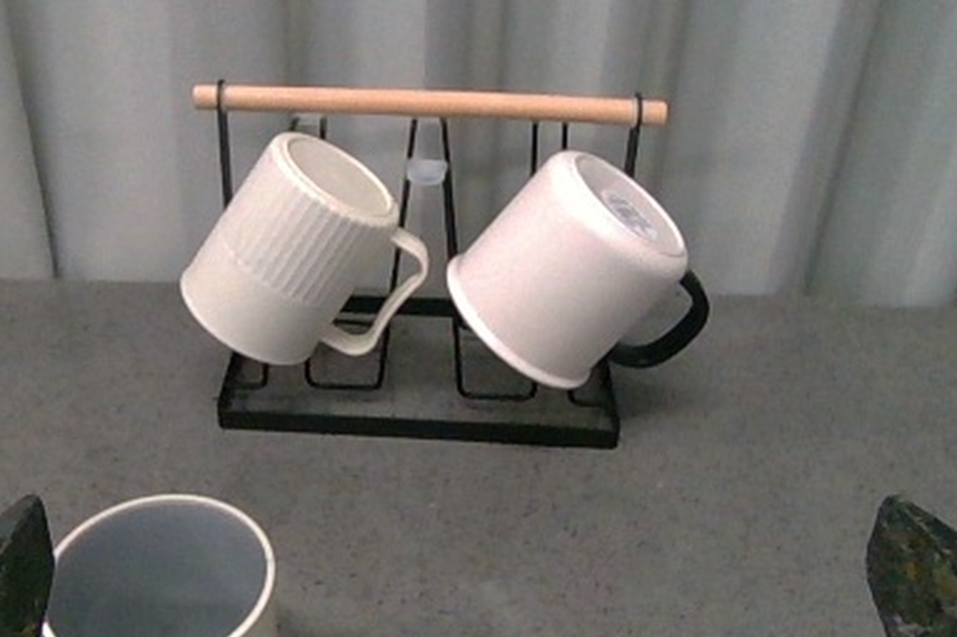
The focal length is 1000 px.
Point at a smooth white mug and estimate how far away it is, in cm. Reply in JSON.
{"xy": [583, 256], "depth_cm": 46.3}
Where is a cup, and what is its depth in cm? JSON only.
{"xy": [161, 610], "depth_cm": 41.1}
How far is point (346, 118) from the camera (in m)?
0.567
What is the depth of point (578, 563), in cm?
47.7
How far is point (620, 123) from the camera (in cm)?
51.8
